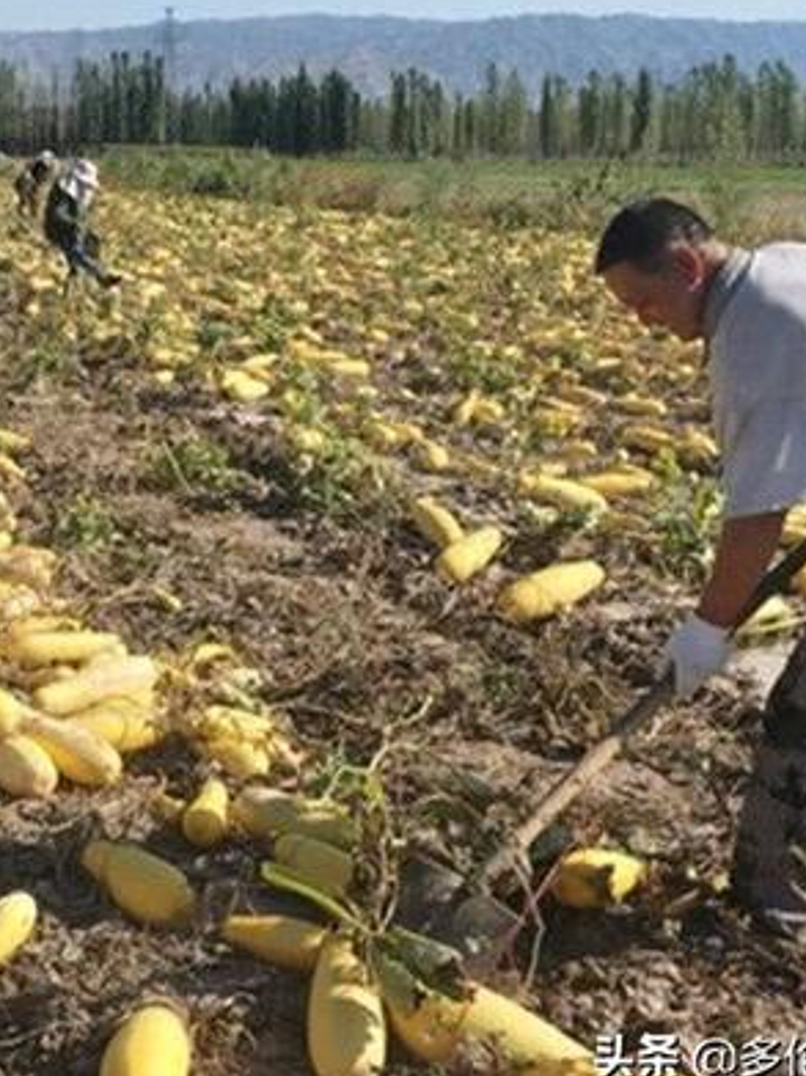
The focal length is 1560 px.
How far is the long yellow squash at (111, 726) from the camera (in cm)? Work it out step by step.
Opposite edges: (70, 717), (162, 717)
Real size ≈ 27.7 cm
Size in the image = 162 - 70 = 92 px
Depth = focal length · real size / size in the image = 1560 · 27.7 / 92 = 469.7 cm
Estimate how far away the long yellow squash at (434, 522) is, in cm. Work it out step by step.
Opposite edges: (415, 498), (454, 542)
Real size ≈ 26.2 cm
Size in the image = √((454 - 415)² + (542 - 498)²) = 59 px
Depth = focal length · real size / size in the image = 1560 · 26.2 / 59 = 692.7 cm
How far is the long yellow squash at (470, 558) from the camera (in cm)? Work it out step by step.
Opposite edges: (442, 575), (502, 530)
Real size ≈ 30.4 cm
Size in the image = √((502 - 442)² + (575 - 530)²) = 75 px
Depth = focal length · real size / size in the image = 1560 · 30.4 / 75 = 632.3 cm
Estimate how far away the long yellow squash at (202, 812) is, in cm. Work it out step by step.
Opposite edges: (207, 779), (206, 847)
Real size ≈ 18.3 cm
Size in the image = √((207 - 206)² + (847 - 779)²) = 68 px
Depth = focal length · real size / size in the image = 1560 · 18.3 / 68 = 419.8 cm
